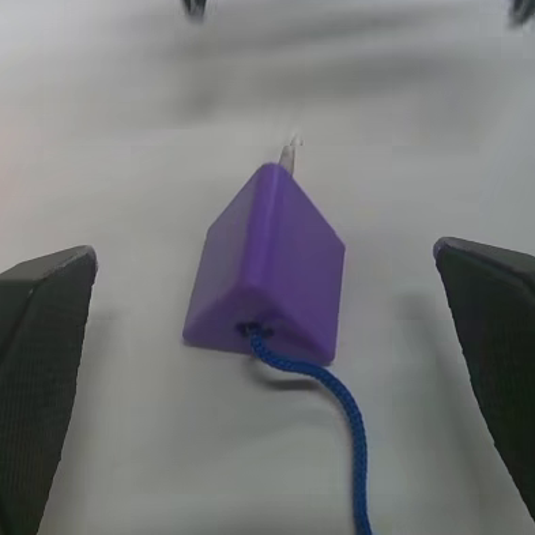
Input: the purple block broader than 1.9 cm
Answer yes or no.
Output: yes
